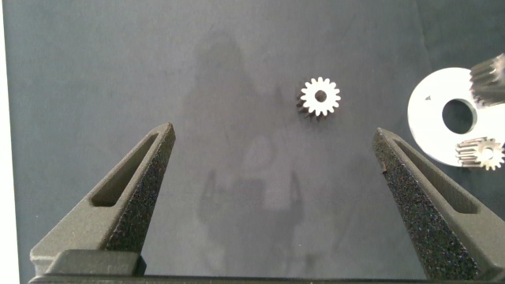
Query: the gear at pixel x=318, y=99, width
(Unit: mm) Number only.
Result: 46
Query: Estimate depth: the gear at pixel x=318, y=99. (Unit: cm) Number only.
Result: 34.4
